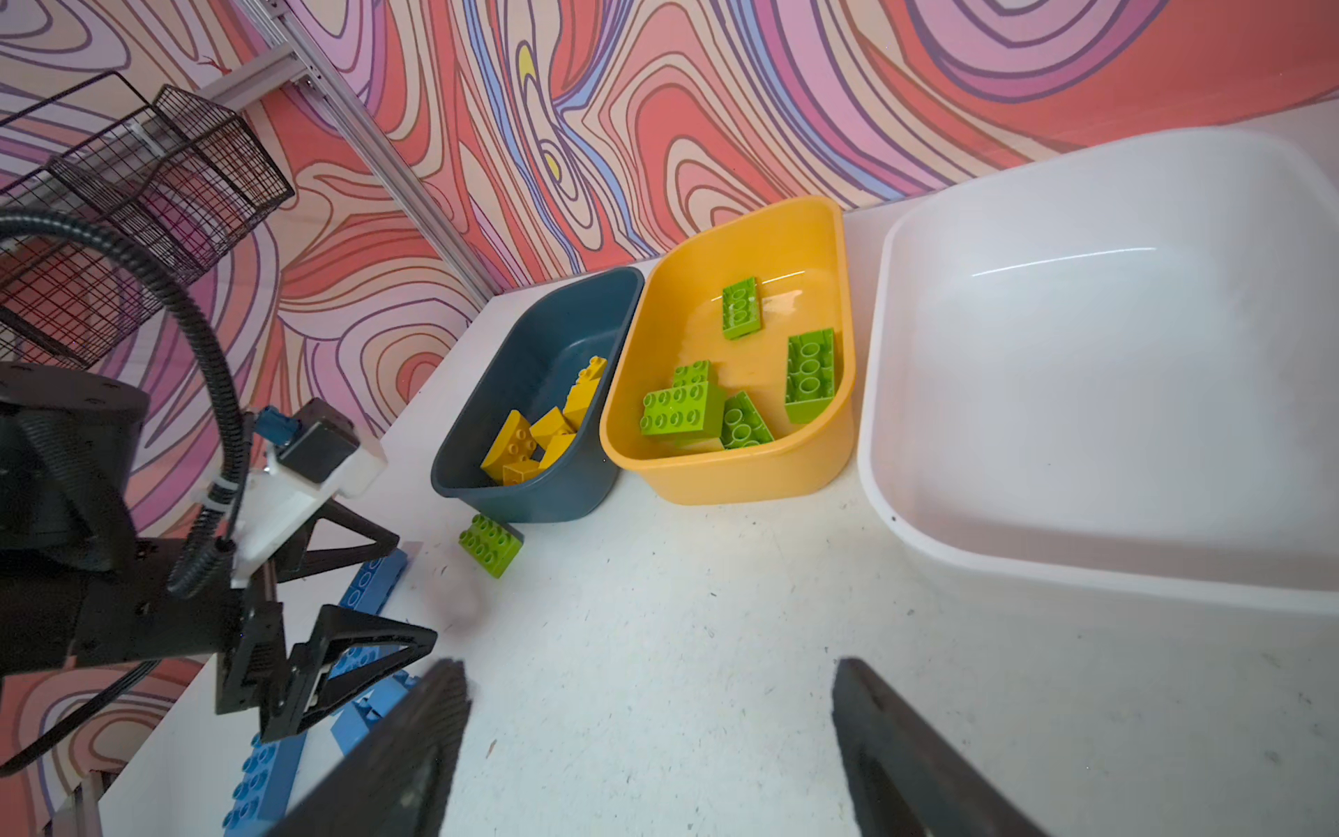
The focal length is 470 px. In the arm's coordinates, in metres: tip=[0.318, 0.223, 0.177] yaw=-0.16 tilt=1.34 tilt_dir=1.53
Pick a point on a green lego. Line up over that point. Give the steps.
Green lego: pixel (811, 353)
Spot straight below the gripper: (825, 832)
Offset right in the image ≈ 0.068 m (measured in the arm's xy plane; from this camera angle, the point appears left of the landing spot)
Offset up in the image ≈ 0.239 m
Image right, in the arm's axes = (cos(yaw), sin(yaw)) = (cos(-0.16), sin(-0.16)) = (0.987, -0.159)
Image up, in the arm's axes = (-sin(yaw), cos(yaw)) = (0.159, 0.987)
Move = offset right × image right + offset up × image up = 0.068 × (0.987, -0.159) + 0.239 × (0.159, 0.987) = (0.105, 0.225) m
New position = tip + move = (0.318, 0.223) + (0.105, 0.225) = (0.423, 0.448) m
Distance to move = √(0.105² + 0.225²) = 0.248 m
Lined up already (within 0.02 m)? 0.248 ≥ 0.02, so no
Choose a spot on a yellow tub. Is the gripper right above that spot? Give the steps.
Yellow tub: pixel (783, 245)
Spot straight below the gripper: (825, 832)
Offset right in the image ≈ 0.082 m (measured in the arm's xy plane; from this camera angle, the point appears left of the landing spot)
Offset up in the image ≈ 0.361 m
Image right, in the arm's axes = (cos(yaw), sin(yaw)) = (cos(-0.16), sin(-0.16)) = (0.987, -0.159)
Image up, in the arm's axes = (-sin(yaw), cos(yaw)) = (0.159, 0.987)
Move = offset right × image right + offset up × image up = 0.082 × (0.987, -0.159) + 0.361 × (0.159, 0.987) = (0.138, 0.343) m
New position = tip + move = (0.318, 0.223) + (0.138, 0.343) = (0.456, 0.566) m
Distance to move = √(0.138² + 0.343²) = 0.370 m
Lined up (within 0.02 m)? 0.370 ≥ 0.02, so no
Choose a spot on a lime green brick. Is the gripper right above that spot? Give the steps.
Lime green brick: pixel (681, 411)
Spot straight below the gripper: (825, 832)
Offset right in the image ≈ -0.028 m
Offset up in the image ≈ 0.212 m
Image right, in the arm's axes = (cos(yaw), sin(yaw)) = (cos(-0.16), sin(-0.16)) = (0.987, -0.159)
Image up, in the arm's axes = (-sin(yaw), cos(yaw)) = (0.159, 0.987)
Move = offset right × image right + offset up × image up = -0.028 × (0.987, -0.159) + 0.212 × (0.159, 0.987) = (0.006, 0.214) m
New position = tip + move = (0.318, 0.223) + (0.006, 0.214) = (0.324, 0.437) m
Distance to move = √(0.006² + 0.214²) = 0.214 m
Lined up (within 0.02 m)? 0.214 ≥ 0.02, so no
